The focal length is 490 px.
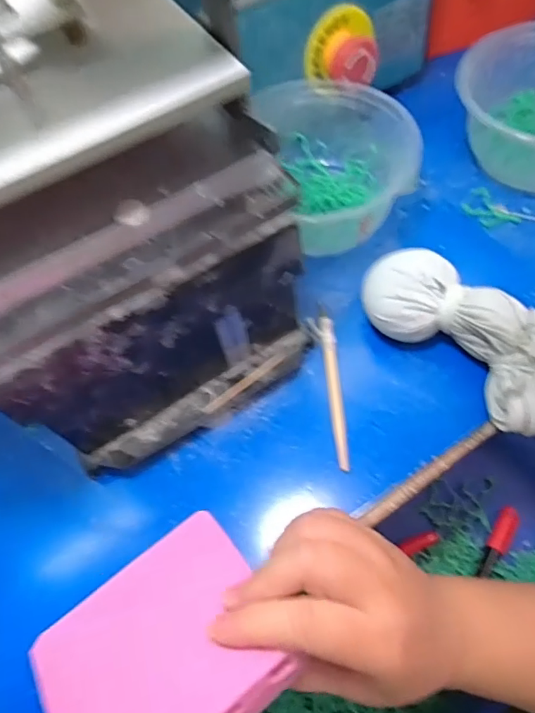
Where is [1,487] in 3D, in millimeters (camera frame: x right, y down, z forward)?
(-161, 83, 311)

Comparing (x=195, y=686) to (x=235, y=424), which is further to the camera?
(x=235, y=424)

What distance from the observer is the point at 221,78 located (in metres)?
0.174

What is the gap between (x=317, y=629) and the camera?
187mm

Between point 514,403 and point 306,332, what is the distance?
13.2cm

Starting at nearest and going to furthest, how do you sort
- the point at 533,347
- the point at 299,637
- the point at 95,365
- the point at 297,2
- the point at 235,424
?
the point at 299,637, the point at 95,365, the point at 533,347, the point at 235,424, the point at 297,2

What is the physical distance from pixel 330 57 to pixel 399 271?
180 mm

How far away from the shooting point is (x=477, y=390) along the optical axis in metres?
0.282

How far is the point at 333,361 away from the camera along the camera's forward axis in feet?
1.026

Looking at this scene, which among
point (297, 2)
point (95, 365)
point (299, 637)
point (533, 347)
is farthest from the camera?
point (297, 2)

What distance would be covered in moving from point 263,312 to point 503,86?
11.29 inches

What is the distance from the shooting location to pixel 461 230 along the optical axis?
0.356 meters

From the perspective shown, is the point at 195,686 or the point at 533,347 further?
the point at 533,347

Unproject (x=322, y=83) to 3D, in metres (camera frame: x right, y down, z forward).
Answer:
(0.044, -0.200, 0.385)

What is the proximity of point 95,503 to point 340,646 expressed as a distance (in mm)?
176

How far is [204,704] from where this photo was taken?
18.9 cm

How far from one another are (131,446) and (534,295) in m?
0.279

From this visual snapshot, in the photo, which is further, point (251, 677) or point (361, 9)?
point (361, 9)

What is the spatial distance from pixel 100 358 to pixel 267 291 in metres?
0.091

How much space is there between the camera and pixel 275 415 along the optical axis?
305 millimetres

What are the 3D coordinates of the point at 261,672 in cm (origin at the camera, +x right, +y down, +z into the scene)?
(-0.2, 13.1, 19.1)

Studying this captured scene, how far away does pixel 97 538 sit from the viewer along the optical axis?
11.66 inches

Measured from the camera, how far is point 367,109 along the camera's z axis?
368mm
